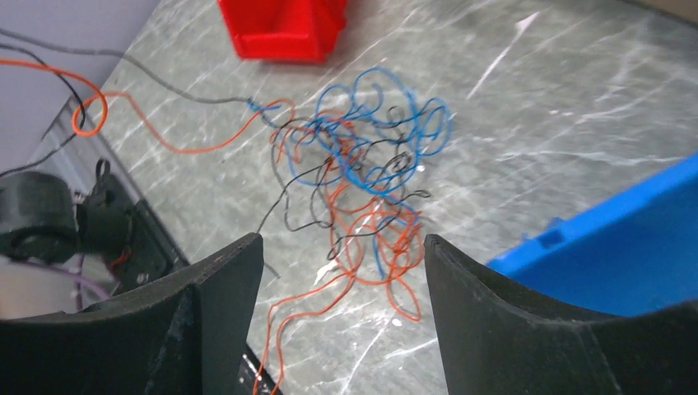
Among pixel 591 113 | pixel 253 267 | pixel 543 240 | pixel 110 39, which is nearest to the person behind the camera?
pixel 253 267

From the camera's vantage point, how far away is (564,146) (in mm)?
293

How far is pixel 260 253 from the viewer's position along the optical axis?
142mm

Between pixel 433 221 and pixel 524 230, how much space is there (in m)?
0.076

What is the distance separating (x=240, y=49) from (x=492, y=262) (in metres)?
0.362

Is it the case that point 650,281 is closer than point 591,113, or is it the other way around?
point 650,281

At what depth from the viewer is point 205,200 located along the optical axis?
0.438 metres

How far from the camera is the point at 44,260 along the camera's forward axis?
378mm

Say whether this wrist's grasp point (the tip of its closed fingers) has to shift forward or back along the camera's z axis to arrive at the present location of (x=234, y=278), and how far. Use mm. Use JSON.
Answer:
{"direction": "back", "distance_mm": 37}

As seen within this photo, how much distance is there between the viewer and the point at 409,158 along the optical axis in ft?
1.129

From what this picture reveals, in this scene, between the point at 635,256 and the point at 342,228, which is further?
the point at 342,228

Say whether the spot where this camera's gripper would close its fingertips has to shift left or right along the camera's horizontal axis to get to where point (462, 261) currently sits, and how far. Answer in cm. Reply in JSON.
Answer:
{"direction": "right", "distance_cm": 3.8}

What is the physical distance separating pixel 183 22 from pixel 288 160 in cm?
30.7

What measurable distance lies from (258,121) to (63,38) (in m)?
0.376

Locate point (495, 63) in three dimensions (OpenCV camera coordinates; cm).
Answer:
(12.9, -12.2, 32.9)

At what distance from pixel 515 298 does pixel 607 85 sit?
29.4 centimetres

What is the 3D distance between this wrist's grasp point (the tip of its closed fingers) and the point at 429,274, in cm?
3.8

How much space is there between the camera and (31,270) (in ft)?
1.799

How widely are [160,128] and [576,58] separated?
50.1cm

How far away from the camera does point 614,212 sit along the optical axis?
0.177 m

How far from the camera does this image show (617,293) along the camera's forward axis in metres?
0.258

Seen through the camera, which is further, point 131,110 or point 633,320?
point 131,110

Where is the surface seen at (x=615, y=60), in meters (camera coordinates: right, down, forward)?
(0.214, -0.111, 0.290)

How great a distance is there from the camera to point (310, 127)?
396 mm

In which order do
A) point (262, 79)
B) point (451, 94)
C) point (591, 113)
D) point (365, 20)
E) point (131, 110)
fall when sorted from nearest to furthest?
point (591, 113), point (451, 94), point (365, 20), point (262, 79), point (131, 110)

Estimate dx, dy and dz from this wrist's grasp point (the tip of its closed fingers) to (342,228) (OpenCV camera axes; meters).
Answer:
(-0.007, 0.014, 0.208)

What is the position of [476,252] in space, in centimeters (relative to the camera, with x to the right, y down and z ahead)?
(10.3, 4.8, 30.4)
